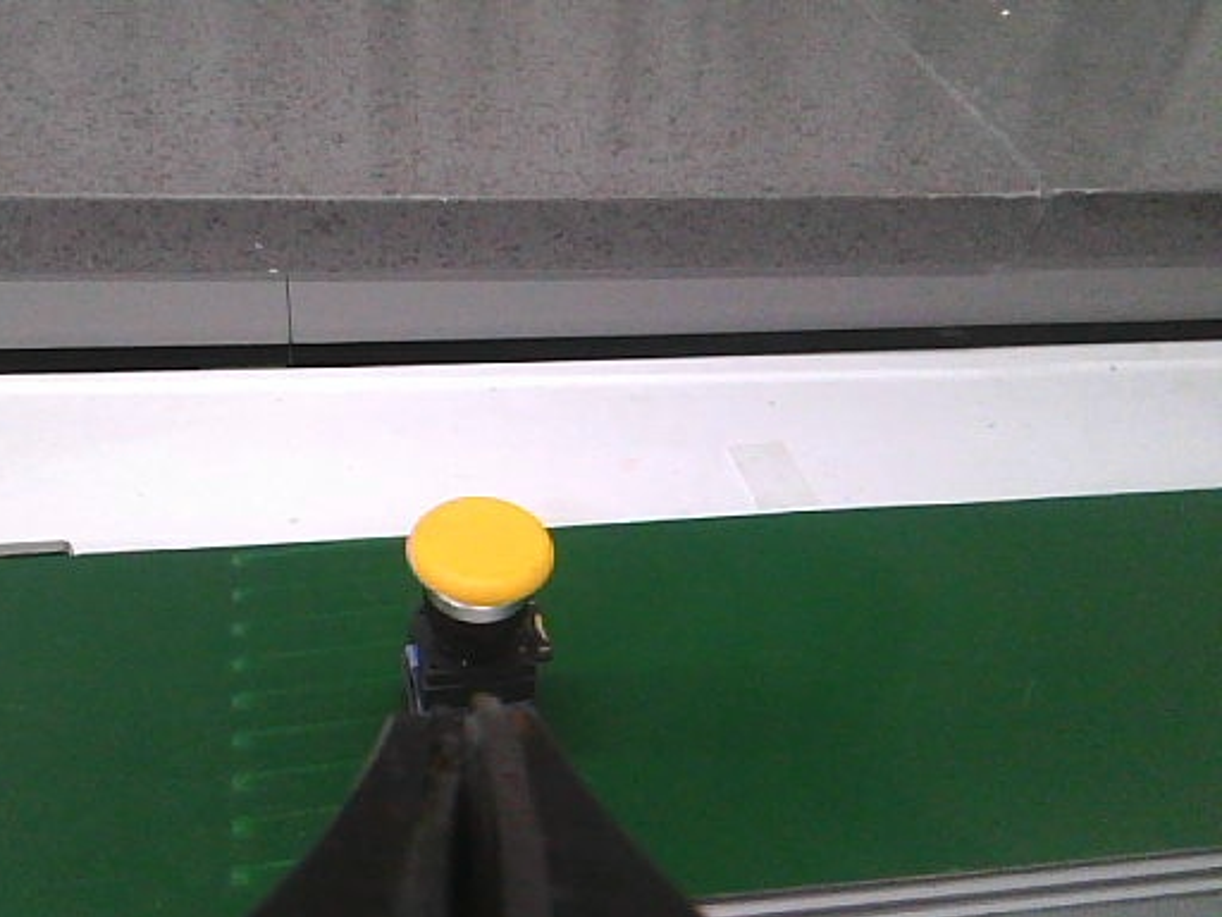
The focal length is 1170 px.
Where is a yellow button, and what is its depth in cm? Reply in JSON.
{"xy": [476, 550], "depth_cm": 30.5}
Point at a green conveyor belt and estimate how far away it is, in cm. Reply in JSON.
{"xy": [41, 762], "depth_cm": 33.4}
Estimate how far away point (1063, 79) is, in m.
0.697
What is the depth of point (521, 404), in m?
0.587
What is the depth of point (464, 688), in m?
0.336
